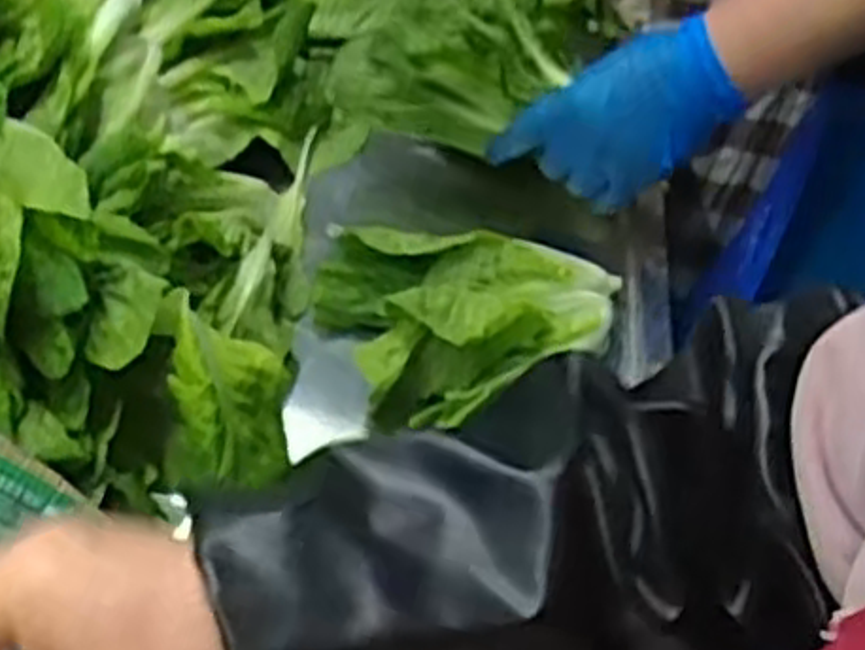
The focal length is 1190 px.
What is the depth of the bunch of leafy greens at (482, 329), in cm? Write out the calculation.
Opposite edges: (308, 309), (614, 321)
True size ≈ 18.1 cm
Size in pixels = sqrt((614 - 308)^2 + (321 - 309)^2) = 306 px
Distance = focal length * true size / size in pixels = 1190 * 18.1 / 306 = 70.4 cm
